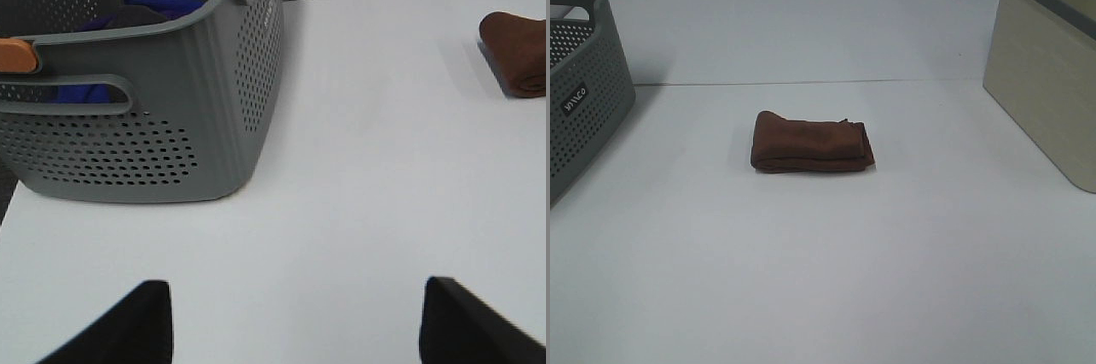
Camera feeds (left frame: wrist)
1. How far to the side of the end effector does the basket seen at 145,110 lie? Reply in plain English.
The off-center distance of the basket seen at 145,110 from the gripper centerline is 10.7 centimeters left.
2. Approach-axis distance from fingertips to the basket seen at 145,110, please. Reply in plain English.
The approach depth from the fingertips to the basket seen at 145,110 is about 26.9 centimeters.
